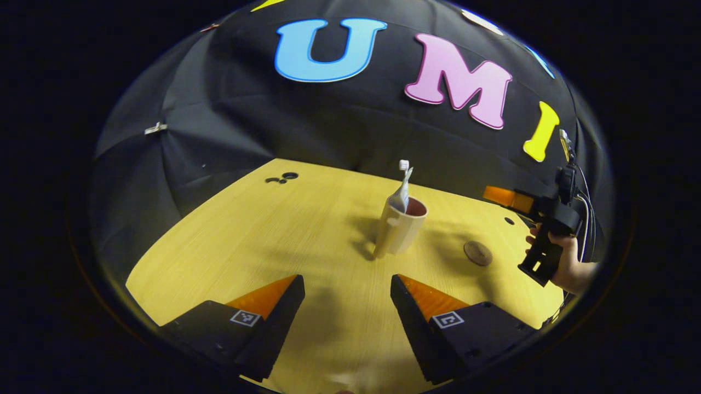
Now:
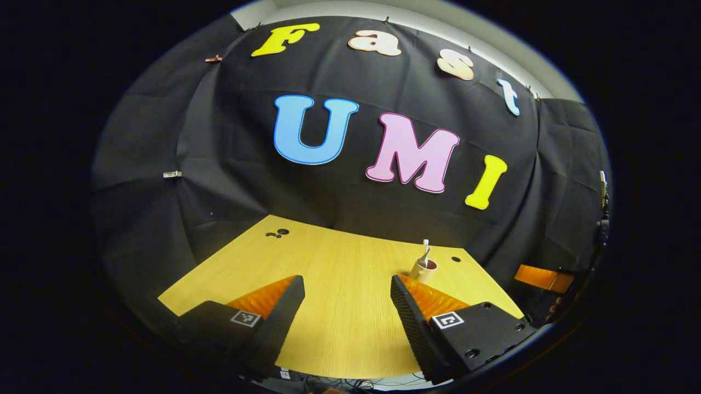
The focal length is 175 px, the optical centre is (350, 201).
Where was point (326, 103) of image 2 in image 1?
[344, 21]
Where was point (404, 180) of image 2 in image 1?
[456, 106]
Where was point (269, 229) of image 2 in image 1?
[271, 174]
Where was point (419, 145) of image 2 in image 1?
[470, 70]
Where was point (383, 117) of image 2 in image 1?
[420, 36]
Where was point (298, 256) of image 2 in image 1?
[307, 207]
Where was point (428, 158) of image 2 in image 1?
[483, 86]
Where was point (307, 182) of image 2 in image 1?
[323, 108]
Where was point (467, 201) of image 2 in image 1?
[526, 148]
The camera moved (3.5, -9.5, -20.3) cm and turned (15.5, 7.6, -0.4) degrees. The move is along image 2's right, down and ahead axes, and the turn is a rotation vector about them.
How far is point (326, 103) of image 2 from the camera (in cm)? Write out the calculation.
Same point in image 1: (344, 21)
Lens distortion: too large to triangulate
Depth ≈ 57.0 cm
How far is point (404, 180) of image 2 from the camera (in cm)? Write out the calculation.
Same point in image 1: (456, 106)
Lens distortion: too large to triangulate
Depth ≈ 68.6 cm
